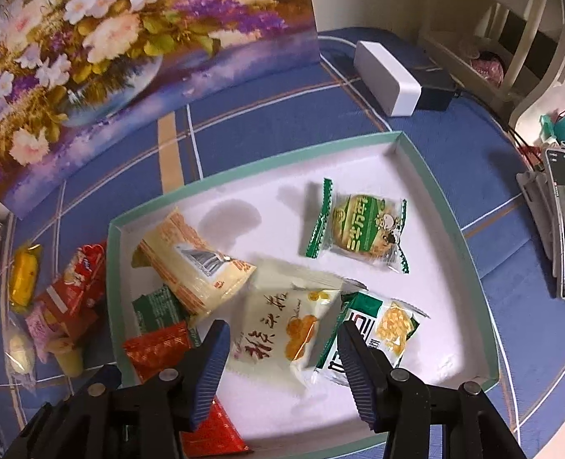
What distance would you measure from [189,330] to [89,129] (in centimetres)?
31.8

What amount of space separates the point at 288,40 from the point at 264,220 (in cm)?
25.0

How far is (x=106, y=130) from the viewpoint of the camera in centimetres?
28.0

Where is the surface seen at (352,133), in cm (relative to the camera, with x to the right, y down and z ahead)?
(7.2, -10.2, 24.9)

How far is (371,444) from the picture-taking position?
11.8 cm

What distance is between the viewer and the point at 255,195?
23.0 cm

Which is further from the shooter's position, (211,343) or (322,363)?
(322,363)

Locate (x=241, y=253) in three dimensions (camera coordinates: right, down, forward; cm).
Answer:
(-3.4, 2.0, 21.0)

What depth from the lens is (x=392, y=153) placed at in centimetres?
22.6

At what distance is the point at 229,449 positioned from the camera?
0.14 m

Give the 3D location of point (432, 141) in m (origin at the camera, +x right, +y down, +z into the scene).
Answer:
(0.164, -0.102, 0.236)

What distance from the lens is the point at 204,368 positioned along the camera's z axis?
0.08 meters

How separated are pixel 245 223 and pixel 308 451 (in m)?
0.19

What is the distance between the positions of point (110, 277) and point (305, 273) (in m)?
0.17

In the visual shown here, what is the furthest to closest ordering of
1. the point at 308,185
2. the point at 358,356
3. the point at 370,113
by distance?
the point at 370,113
the point at 308,185
the point at 358,356

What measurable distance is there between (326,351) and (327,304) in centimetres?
3.3

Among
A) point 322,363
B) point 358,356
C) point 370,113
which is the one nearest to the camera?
point 358,356

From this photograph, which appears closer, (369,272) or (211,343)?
(211,343)

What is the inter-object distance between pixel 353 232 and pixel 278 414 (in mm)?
150

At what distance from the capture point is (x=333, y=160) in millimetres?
226

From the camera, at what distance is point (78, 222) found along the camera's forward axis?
10.23 inches

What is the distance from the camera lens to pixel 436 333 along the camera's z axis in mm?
164

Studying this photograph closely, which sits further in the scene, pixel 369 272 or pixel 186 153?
pixel 186 153
